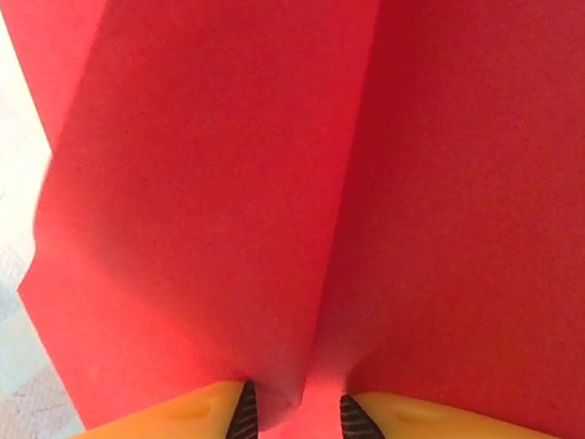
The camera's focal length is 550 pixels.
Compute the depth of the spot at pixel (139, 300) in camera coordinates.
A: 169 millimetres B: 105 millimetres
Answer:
B
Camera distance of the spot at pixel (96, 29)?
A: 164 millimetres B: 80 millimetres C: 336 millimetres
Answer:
B
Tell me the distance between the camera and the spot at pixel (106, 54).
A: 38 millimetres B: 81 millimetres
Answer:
B
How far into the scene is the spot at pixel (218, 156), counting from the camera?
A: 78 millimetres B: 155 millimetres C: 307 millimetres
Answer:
A
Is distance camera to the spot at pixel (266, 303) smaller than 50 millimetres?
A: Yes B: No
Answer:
B
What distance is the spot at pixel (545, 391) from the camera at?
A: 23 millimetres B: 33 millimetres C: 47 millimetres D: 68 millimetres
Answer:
D
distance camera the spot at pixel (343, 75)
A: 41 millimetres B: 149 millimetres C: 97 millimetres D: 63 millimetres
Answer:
D
